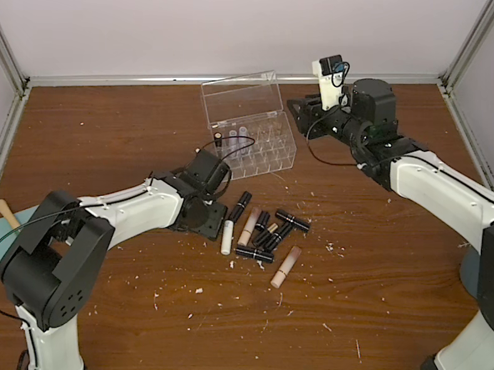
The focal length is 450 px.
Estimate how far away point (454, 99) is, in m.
1.263
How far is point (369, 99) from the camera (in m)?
0.684
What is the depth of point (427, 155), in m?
0.637
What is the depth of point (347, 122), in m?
0.763
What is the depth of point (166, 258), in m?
0.919
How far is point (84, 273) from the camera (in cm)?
49.2
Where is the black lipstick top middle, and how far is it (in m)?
(245, 198), 0.987 m
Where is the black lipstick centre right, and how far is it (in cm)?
(270, 245), 91.7 cm
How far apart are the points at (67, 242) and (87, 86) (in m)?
0.756
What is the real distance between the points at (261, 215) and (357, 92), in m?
0.379
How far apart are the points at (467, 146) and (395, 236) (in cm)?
35.2
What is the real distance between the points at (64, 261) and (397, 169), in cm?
45.4
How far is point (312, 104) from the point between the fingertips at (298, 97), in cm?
10.6
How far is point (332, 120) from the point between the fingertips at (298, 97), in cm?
12.9
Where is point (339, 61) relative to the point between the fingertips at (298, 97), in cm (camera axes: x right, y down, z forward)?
4.6, -5.6, -11.8
